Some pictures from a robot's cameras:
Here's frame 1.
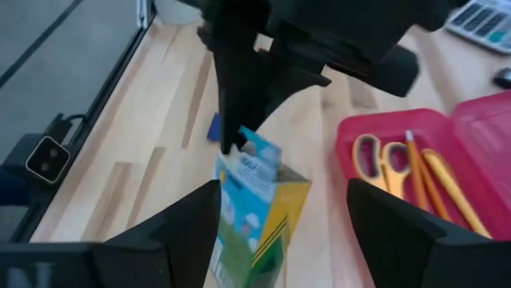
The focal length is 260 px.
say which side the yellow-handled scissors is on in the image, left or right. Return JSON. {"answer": "right"}
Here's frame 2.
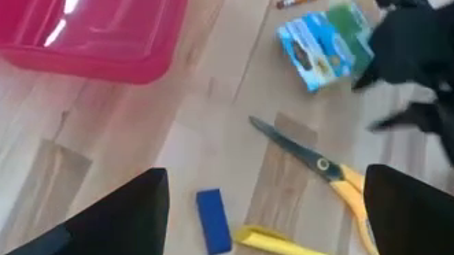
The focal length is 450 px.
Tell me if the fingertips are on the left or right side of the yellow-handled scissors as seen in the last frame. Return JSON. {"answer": "left"}
